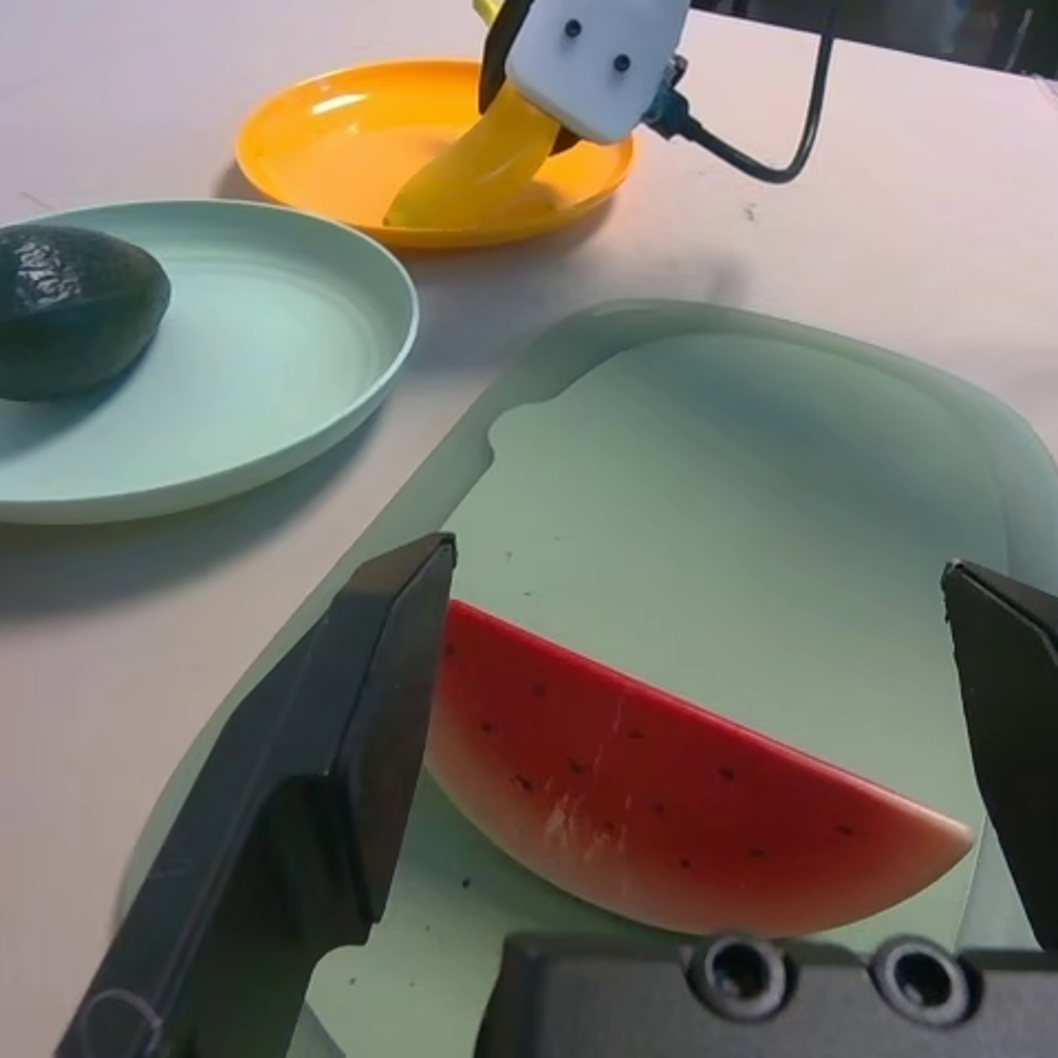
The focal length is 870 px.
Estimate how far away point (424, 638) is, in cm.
11.2
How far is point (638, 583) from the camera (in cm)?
27.7
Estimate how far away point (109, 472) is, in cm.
28.7
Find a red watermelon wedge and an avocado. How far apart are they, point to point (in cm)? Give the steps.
Red watermelon wedge: at (679, 821), depth ≈ 17.0 cm
Avocado: at (38, 309), depth ≈ 27.8 cm
Gap across the image ≈ 23.7 cm
Depth gap = 27.8 - 17.0 = 10.8 cm
Distance = √(gap across the image² + depth gap²) = √(23.7² + 10.8²) = 26.0 cm
